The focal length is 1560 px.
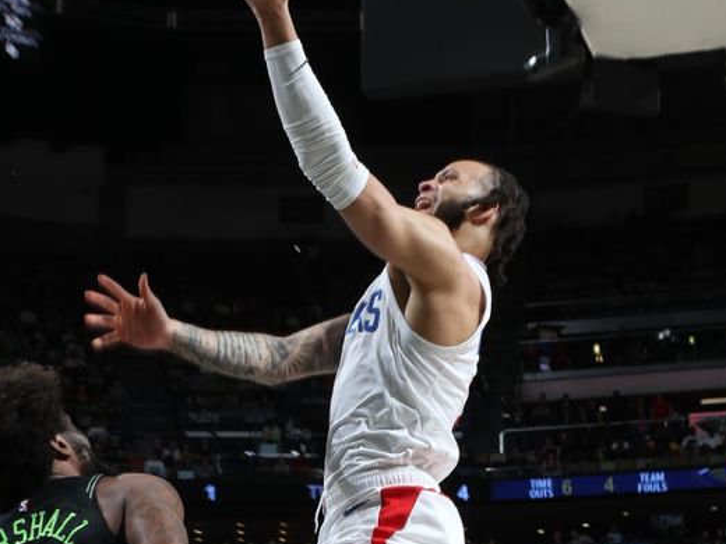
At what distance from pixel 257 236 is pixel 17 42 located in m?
8.93

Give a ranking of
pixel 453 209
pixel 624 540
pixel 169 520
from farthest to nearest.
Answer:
pixel 624 540 → pixel 453 209 → pixel 169 520

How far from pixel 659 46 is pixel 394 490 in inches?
89.1

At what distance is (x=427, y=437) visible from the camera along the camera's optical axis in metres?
4.24

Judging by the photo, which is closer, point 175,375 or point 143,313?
point 143,313

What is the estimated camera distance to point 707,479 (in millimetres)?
24453

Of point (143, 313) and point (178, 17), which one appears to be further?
point (178, 17)

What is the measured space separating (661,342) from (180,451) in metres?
9.07

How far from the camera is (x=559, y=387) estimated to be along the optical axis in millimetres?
28865

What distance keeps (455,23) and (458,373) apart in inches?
59.9

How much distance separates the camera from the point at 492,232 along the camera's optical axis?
456 cm

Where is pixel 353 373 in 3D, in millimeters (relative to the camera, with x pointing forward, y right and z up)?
(4330, -25, -282)

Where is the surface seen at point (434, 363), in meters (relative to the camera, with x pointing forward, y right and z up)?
(4.23, 0.20, -0.25)

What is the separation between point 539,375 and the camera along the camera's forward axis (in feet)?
94.4

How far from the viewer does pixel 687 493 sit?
25009 millimetres

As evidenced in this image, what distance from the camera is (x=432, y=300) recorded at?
163 inches

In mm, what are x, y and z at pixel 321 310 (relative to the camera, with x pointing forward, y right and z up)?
(29931, -792, -739)

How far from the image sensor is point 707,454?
2484 centimetres

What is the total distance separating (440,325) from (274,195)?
2767cm

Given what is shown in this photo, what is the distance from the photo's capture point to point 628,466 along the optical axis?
25007 mm

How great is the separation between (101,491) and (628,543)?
70.4ft

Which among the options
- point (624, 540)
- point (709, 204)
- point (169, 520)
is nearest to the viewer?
point (169, 520)
